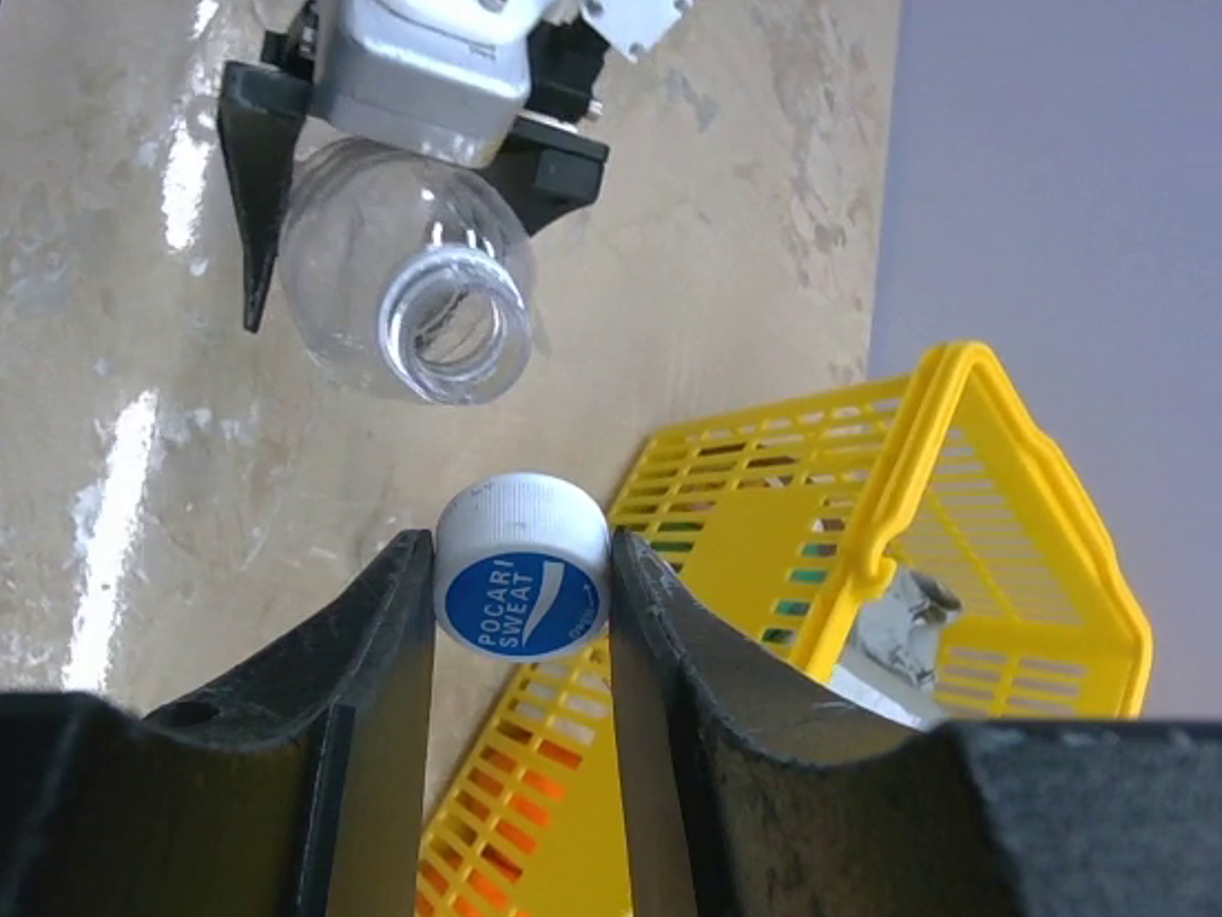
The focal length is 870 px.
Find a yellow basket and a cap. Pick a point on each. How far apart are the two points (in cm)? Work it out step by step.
Yellow basket: at (786, 510), depth ≈ 46.5 cm
Cap: at (521, 539), depth ≈ 13.1 cm
Gap across the image ≈ 13.9 cm
Depth gap = 46.5 - 13.1 = 33.4 cm
Total distance = sqrt(gap across the image^2 + depth gap^2) = sqrt(13.9^2 + 33.4^2) = 36.2 cm
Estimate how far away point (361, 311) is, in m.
0.194
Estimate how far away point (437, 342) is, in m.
0.183
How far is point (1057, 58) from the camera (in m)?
0.720
